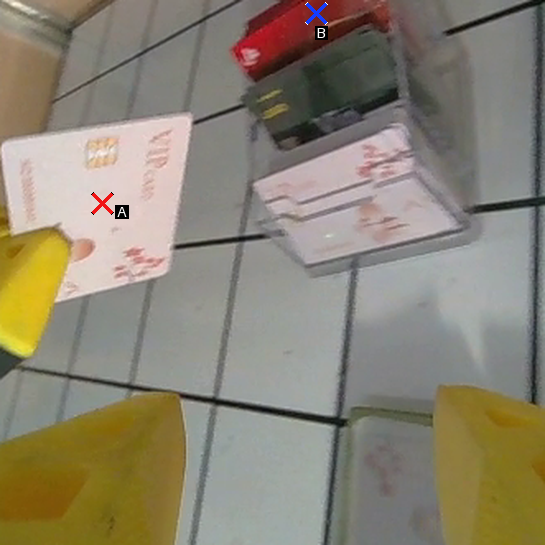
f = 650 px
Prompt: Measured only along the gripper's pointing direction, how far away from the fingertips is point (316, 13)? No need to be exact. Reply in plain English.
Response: 10 inches more.

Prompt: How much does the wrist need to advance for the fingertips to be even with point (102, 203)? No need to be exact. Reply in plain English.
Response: 4 inches along the approach axis.

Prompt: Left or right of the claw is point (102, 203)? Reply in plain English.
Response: Should be left.

